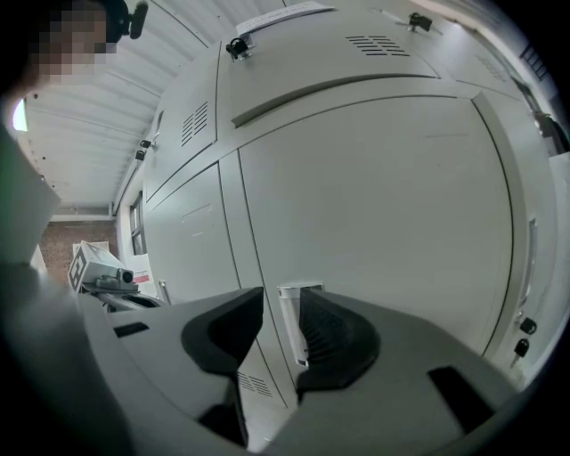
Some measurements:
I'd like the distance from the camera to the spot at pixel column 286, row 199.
The spot at pixel column 286, row 199 sits about 11.5 cm away.

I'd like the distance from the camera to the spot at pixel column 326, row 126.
The spot at pixel column 326, row 126 sits about 10.0 cm away.

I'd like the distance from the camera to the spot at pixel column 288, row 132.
The spot at pixel column 288, row 132 sits about 11.2 cm away.

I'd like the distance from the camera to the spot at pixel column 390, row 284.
The spot at pixel column 390, row 284 sits about 8.6 cm away.

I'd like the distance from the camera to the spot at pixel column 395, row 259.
The spot at pixel column 395, row 259 sits about 8.5 cm away.

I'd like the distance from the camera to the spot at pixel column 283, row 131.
The spot at pixel column 283, row 131 sits about 11.4 cm away.

